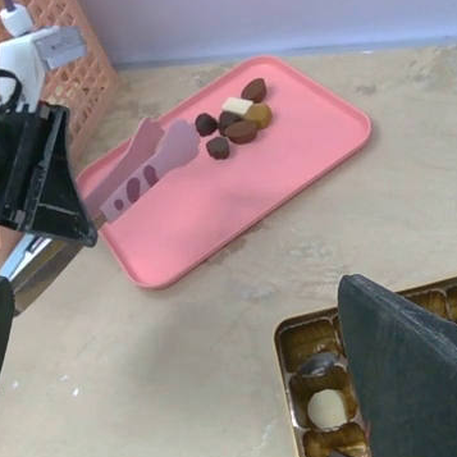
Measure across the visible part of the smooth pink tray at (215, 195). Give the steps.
True span: about 30.7 cm
Opposite edges: (107, 243), (323, 87)
Apparent span = sqrt((323 - 107)^2 + (243 - 87)^2) = 266 px
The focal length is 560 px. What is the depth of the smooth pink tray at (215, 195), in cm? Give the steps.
Depth = focal length * true span / apparent span = 560 * 30.7 / 266 = 64.6 cm
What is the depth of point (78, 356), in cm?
54.9
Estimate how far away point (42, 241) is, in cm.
44.4
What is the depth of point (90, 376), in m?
0.531
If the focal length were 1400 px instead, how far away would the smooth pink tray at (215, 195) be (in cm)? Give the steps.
Depth = focal length * true span / apparent span = 1400 * 30.7 / 266 = 161.6 cm
